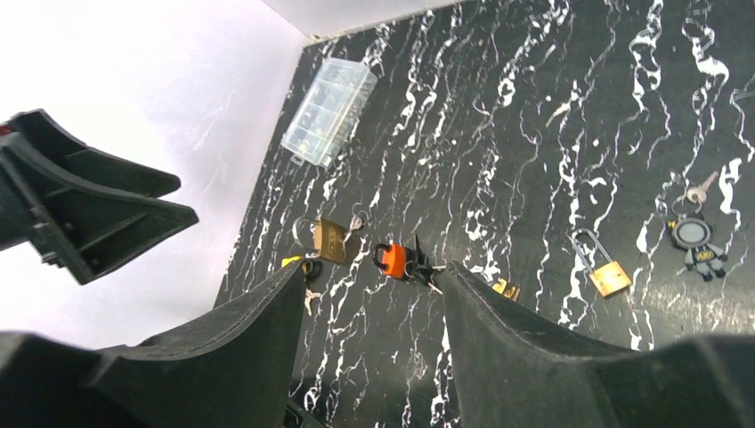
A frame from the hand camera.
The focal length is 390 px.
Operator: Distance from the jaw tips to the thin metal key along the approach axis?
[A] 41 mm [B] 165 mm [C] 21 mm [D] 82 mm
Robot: [B]
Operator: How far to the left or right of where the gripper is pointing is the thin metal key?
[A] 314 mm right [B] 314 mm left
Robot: [A]
